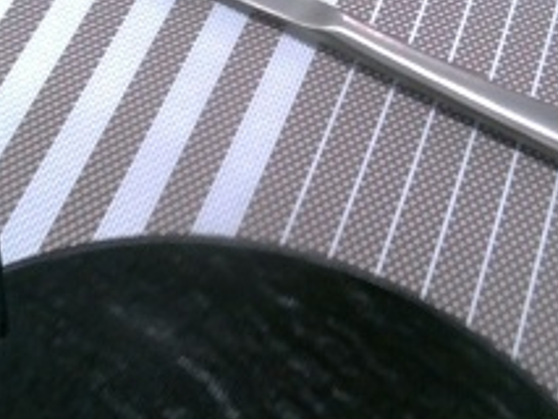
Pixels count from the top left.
Operator: Tell me how far into the scene the surface at 100,61 sits, measured from the camera.
Robot: The distance between the lens and the surface at 100,61 is 16.0 cm.
Operator: How far away from the viewer does the surface at 221,121 sit?
Robot: The surface at 221,121 appears at a camera distance of 15.8 cm.
Operator: how far between the surface at 313,381 and the surface at 412,386
Robot: The direct distance between the surface at 313,381 and the surface at 412,386 works out to 2.1 cm.
Operator: Camera-to-surface at 313,381 range?
Robot: In this image, the depth of the surface at 313,381 is roughly 12.5 cm.
Operator: Depth to the surface at 161,268, please.
Robot: The surface at 161,268 sits 12.3 cm from the camera.
Operator: Less than 9 cm from the camera: is that where the surface at 412,386 is? Reply YES or NO.
Robot: NO
